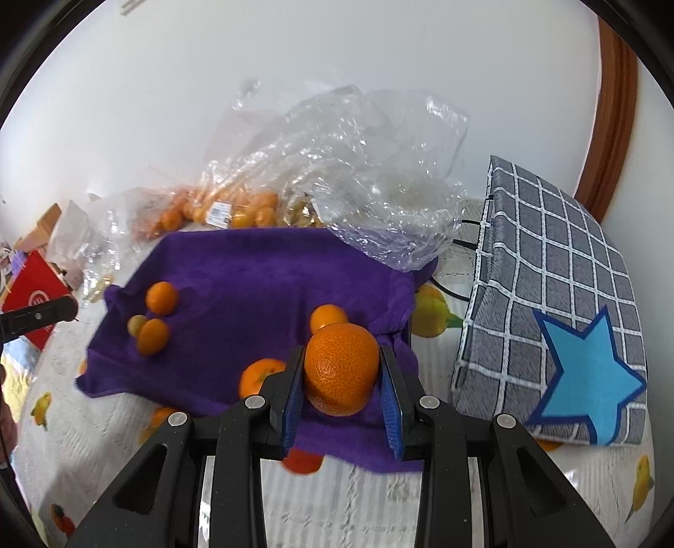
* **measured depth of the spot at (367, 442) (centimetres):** 13
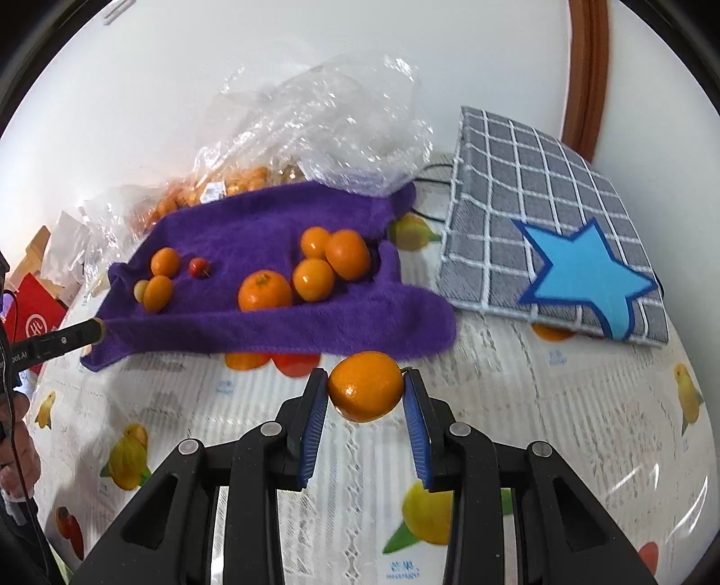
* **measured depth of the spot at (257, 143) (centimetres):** 37
